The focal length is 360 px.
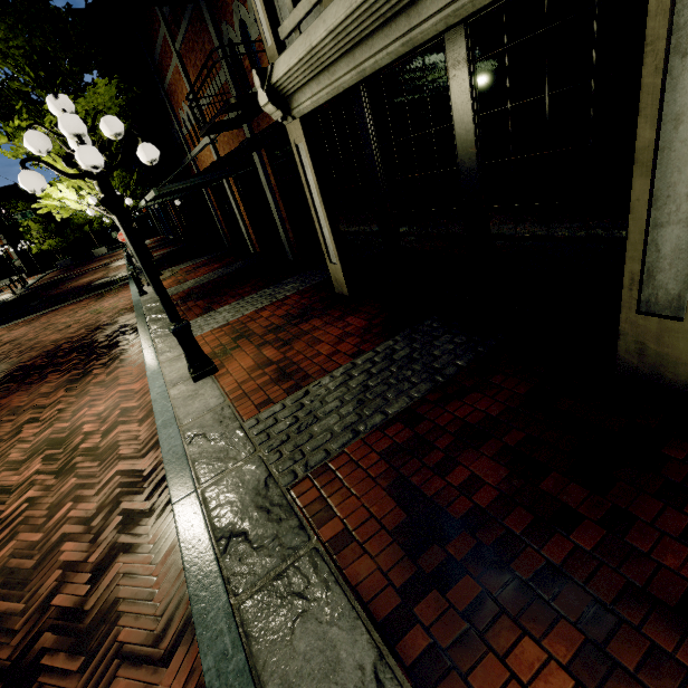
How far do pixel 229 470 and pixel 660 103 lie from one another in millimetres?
4276

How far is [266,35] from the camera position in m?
5.28

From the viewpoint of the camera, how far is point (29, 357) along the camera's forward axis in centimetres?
983

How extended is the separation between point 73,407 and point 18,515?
253 cm

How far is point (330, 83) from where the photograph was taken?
4.47 metres

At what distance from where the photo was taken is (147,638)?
2428 millimetres

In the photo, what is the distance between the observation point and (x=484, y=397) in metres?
3.41

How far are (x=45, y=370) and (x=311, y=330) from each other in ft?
22.8

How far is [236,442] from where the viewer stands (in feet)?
12.5

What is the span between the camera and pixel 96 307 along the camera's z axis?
1373 cm

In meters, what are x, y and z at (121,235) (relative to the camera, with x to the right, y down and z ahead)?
(-10.67, -5.21, 17.25)

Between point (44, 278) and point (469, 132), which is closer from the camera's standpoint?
point (469, 132)

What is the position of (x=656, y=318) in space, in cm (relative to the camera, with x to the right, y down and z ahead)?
(241, -19, 273)

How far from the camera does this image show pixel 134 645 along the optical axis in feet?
7.93

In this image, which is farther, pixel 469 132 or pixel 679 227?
pixel 469 132

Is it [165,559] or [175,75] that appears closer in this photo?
[165,559]

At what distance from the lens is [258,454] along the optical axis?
355cm

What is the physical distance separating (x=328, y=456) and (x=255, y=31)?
8730 millimetres

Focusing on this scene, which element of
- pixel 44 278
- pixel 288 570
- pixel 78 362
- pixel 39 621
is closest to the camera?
pixel 288 570

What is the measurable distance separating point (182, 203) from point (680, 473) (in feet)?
84.7

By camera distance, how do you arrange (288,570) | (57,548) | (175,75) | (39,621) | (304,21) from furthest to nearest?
(175,75), (304,21), (57,548), (39,621), (288,570)

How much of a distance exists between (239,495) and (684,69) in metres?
4.27

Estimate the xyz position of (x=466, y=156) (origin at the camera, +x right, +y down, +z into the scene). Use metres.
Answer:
(1.22, -1.86, 3.54)
